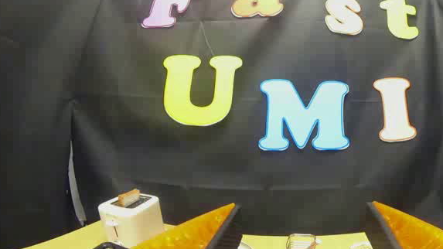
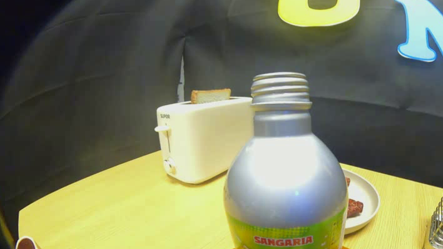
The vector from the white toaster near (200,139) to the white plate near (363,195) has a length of 32 centimetres.
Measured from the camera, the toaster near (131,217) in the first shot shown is 64 centimetres away.
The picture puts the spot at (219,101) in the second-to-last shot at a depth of 94 centimetres.
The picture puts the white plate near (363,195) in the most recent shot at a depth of 24 centimetres.
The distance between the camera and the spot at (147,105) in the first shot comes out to 102 centimetres.
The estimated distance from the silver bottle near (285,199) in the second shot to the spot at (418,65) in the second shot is 52 centimetres.
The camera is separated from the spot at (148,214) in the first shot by 72 centimetres.
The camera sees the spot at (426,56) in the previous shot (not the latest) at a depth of 74 centimetres.
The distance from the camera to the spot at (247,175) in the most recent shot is 8 centimetres.
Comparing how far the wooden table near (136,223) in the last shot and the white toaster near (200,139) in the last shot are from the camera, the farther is the white toaster.
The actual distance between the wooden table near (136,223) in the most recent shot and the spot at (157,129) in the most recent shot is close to 21 centimetres.
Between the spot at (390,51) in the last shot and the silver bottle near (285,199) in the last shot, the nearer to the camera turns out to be the silver bottle near (285,199) in the last shot.
